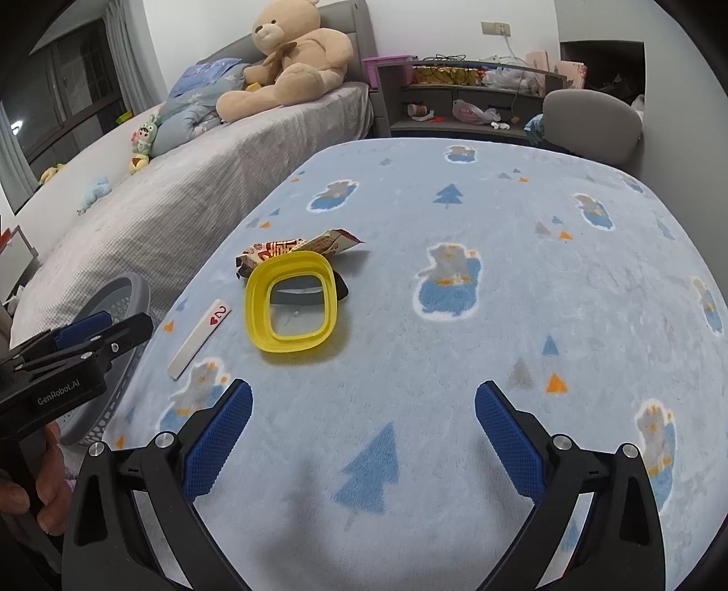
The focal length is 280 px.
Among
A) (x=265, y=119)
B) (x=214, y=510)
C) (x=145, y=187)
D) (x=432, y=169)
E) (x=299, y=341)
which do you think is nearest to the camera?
(x=214, y=510)

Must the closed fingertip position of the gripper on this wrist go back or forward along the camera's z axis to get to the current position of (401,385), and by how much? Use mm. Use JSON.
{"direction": "forward", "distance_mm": 38}

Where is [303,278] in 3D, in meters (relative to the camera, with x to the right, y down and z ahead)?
(-0.048, -0.020, 0.213)

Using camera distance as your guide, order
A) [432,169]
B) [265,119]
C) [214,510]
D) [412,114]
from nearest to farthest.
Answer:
[214,510] < [432,169] < [265,119] < [412,114]

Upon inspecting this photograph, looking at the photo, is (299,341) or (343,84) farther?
(343,84)

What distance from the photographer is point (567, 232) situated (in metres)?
0.234

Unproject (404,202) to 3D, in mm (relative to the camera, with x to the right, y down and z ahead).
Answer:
(46, -119, 308)

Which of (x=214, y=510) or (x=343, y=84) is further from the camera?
(x=343, y=84)

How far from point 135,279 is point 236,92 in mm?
1185

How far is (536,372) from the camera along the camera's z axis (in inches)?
6.03

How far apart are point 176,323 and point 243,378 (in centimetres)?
12.2

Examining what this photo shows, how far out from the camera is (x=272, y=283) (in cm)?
21.2

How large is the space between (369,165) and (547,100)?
0.626 metres

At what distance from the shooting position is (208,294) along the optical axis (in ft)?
0.856

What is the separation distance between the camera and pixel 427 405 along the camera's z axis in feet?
0.512

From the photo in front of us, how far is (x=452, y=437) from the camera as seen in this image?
0.140 metres

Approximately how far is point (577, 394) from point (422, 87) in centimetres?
152.8

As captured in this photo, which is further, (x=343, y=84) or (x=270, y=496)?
(x=343, y=84)

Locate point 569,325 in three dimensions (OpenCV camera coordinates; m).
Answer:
(0.153, 0.016, 0.168)

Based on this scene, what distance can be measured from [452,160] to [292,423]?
41.2 centimetres

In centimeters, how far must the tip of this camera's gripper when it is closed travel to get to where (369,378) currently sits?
4.7

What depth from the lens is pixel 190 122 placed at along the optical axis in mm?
1066

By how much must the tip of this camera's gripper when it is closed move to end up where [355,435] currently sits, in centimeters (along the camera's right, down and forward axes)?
(-0.7, 4.0, 2.2)

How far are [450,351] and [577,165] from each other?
0.458m

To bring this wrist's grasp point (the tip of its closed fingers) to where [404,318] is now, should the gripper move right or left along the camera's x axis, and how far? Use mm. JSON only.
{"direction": "right", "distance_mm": 28}

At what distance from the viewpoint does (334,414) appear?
0.162 m

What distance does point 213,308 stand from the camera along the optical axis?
0.229 meters
